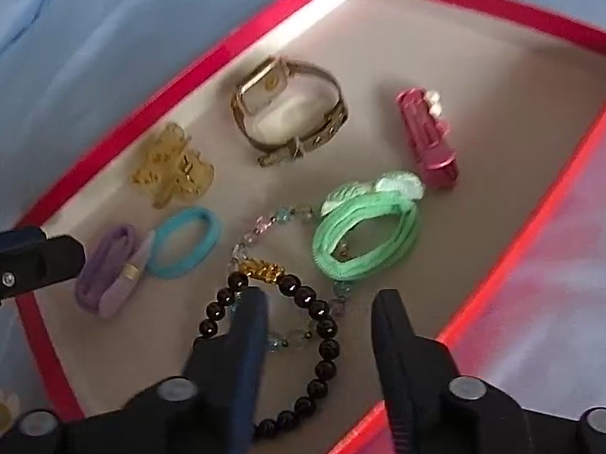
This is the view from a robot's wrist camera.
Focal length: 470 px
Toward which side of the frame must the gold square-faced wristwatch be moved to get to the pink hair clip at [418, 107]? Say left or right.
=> right
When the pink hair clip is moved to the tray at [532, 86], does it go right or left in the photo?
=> right
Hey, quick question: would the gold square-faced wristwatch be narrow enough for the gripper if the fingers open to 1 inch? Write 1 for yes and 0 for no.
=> 0
